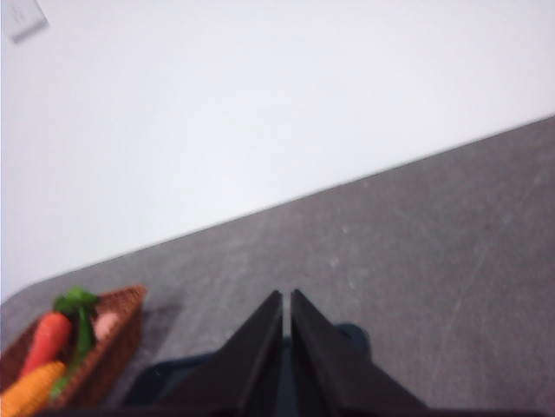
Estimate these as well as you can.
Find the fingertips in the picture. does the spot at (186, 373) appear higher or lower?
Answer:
lower
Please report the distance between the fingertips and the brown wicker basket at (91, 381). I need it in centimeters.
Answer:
40.4 cm
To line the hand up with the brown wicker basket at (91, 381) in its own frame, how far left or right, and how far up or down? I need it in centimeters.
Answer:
left by 21.1 cm, then down by 26.0 cm
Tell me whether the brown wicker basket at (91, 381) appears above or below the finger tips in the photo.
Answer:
below
